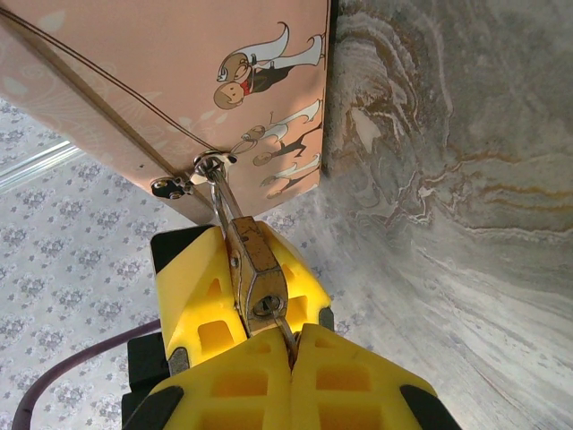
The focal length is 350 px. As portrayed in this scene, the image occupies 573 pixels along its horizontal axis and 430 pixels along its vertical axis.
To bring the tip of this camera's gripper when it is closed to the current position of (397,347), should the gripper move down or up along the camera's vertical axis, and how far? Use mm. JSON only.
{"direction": "down", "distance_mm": 80}

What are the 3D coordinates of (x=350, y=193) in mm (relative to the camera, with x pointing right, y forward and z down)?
(36, 204, -12)

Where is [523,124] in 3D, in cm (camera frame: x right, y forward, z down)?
(4.2, 6.2, -1.6)

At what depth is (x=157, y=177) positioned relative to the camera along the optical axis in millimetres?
139

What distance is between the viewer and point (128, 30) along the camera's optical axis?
0.083 meters

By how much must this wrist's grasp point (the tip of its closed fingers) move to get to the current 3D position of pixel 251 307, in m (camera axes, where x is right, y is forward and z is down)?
(-0.011, 0.003, -0.010)

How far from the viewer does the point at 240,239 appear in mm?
101

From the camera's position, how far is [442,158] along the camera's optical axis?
0.092m

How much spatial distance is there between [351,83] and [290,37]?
0.095 feet

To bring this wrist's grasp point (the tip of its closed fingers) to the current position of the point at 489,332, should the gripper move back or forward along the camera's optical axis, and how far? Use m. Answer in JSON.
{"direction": "forward", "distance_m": 0.023}

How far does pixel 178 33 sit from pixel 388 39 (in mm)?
54

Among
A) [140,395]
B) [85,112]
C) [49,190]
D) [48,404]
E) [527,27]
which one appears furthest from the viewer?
[49,190]

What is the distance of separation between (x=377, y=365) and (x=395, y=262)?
0.391 ft

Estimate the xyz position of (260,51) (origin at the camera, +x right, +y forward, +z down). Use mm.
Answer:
(-8, 109, -52)

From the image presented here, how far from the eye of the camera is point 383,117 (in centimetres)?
11.4

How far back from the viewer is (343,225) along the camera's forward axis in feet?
0.890

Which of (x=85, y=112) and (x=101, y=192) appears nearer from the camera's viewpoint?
(x=85, y=112)

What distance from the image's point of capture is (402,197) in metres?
0.132

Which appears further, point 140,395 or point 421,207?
point 140,395

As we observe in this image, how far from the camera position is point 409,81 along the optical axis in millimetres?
90

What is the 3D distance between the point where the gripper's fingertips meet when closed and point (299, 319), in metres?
0.029

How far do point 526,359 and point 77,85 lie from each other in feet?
0.476

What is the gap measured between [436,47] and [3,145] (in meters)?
0.845

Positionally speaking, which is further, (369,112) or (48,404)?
(48,404)

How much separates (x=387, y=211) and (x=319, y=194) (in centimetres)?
15.4

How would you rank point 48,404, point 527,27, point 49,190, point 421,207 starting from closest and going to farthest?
1. point 527,27
2. point 421,207
3. point 48,404
4. point 49,190

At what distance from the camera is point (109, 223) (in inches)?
28.76
